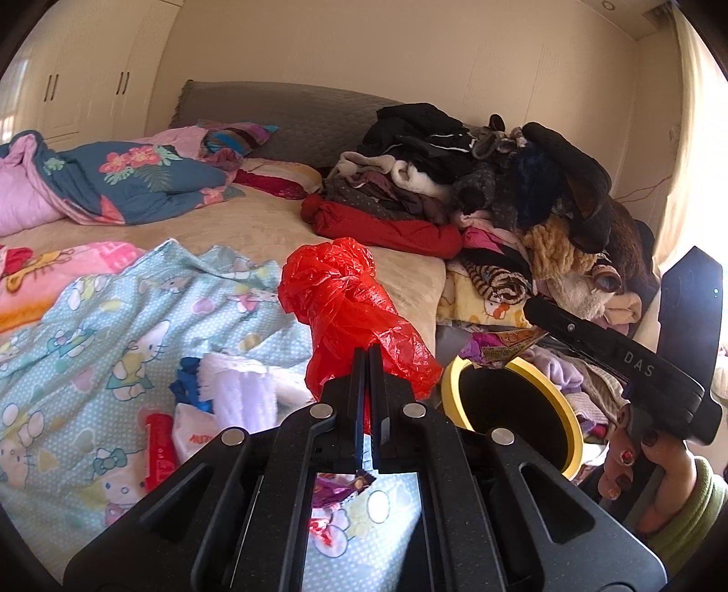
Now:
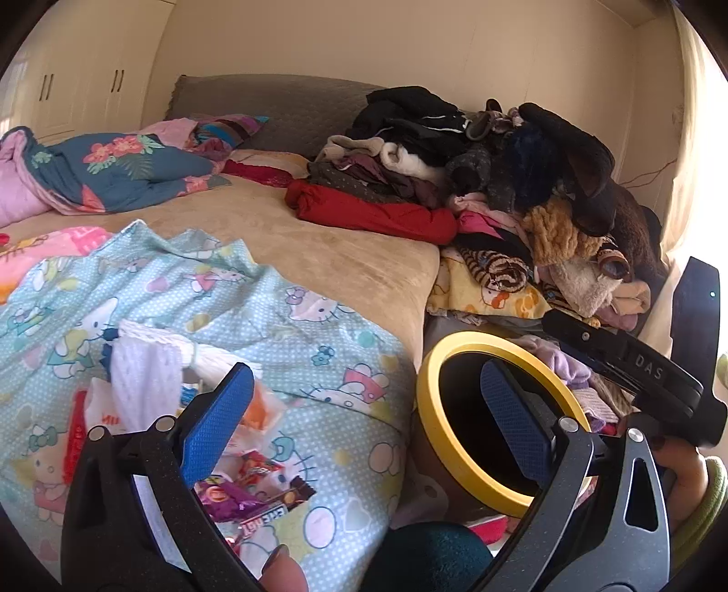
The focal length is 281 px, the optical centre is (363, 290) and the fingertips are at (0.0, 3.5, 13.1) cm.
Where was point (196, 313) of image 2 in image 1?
[246, 333]
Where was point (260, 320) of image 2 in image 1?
[307, 339]
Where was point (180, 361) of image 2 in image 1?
[273, 386]
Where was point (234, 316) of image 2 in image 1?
[283, 336]
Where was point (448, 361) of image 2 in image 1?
[463, 373]
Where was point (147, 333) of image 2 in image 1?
[232, 362]
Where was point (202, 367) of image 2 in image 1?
[282, 389]
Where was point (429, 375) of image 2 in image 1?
[452, 386]
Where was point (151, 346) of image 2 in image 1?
[249, 376]
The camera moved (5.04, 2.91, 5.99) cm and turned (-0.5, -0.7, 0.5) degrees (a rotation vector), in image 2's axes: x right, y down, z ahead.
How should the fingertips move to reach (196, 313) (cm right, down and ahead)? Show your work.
Same point in image 1: (246, 333)
Lens distortion: too large to triangulate
Depth by eye ≈ 30.3 cm
Right of the camera ≈ -20.6 cm
Down from the camera ≈ 2.9 cm
From the fingertips = (right, down, depth) - fingertips = (-20.6, 2.9, 30.3) - (0.0, 3.5, 13.1) = (-20.6, -0.6, 17.2) cm
Would the fingertips close on that exact spot? no
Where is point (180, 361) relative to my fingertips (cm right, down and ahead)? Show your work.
Same point in image 1: (273, 386)
Lens distortion: too large to triangulate
Depth by eye ≈ 15.0 cm
Right of the camera ≈ -11.9 cm
Down from the camera ≈ 4.6 cm
From the fingertips = (right, down, depth) - fingertips = (-11.9, 4.6, 15.0) - (0.0, 3.5, 13.1) = (-11.9, 1.1, 1.9) cm
Would the fingertips close on that exact spot? no
